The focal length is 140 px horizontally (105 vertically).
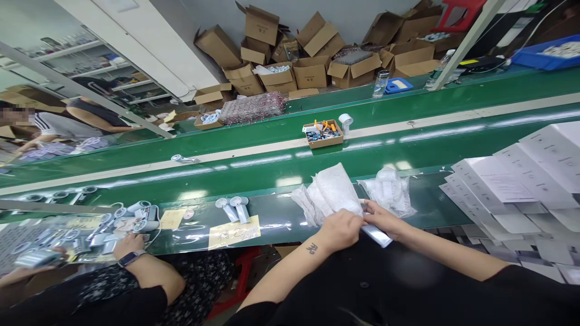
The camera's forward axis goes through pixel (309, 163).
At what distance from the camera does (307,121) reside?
1.172 metres

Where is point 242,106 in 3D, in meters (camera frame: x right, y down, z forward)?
(-0.507, -0.571, 1.078)

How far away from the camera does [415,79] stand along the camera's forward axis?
102.0 centimetres

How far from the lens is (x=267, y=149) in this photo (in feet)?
2.744

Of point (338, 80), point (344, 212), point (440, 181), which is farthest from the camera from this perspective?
point (338, 80)

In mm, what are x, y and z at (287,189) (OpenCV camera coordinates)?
(-101, 169, 670)

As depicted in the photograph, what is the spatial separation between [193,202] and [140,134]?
1413 mm

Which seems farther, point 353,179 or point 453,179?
point 353,179

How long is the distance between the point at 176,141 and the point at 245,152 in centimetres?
98.1

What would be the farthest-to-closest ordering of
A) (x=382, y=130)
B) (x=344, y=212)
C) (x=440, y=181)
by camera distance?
(x=382, y=130) > (x=440, y=181) > (x=344, y=212)

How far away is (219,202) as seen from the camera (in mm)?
631

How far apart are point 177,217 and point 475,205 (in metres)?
1.213

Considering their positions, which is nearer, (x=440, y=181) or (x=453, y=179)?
(x=453, y=179)

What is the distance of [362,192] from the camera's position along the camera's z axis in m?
0.646

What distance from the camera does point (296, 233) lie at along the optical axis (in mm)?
563

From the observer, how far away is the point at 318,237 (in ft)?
1.037

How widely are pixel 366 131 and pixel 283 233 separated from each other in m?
0.807

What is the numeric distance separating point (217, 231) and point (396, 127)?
1134mm

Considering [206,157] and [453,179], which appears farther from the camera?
[206,157]

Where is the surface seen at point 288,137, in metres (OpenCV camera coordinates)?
(-0.207, -0.332, 1.393)

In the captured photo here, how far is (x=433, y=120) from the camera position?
0.793 m

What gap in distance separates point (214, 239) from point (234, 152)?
584 mm

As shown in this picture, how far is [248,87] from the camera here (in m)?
2.702
